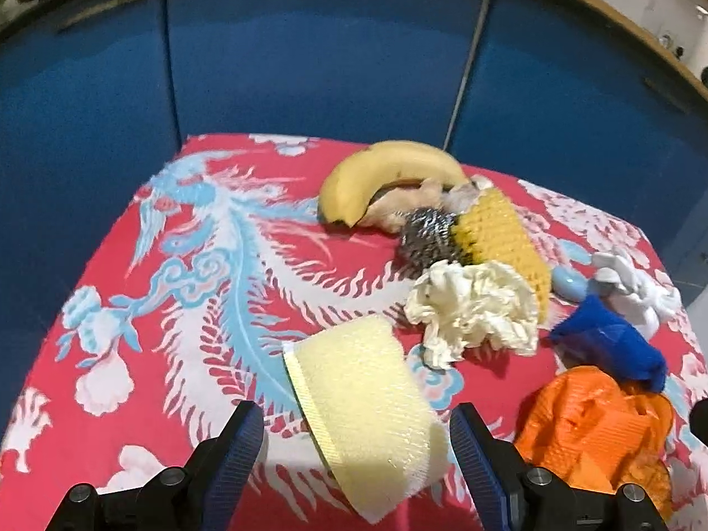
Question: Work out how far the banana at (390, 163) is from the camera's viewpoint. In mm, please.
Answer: Close to 255mm.

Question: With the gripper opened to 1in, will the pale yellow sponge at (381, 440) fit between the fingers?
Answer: no

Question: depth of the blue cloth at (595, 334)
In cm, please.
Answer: That's 16.7cm.

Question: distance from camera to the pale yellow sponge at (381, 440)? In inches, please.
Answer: Estimated at 5.3in.

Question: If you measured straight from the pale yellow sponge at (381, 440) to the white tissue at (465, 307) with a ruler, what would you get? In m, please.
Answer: My estimate is 0.075m.

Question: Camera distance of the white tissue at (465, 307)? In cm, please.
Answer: Somewhere near 16.3cm.

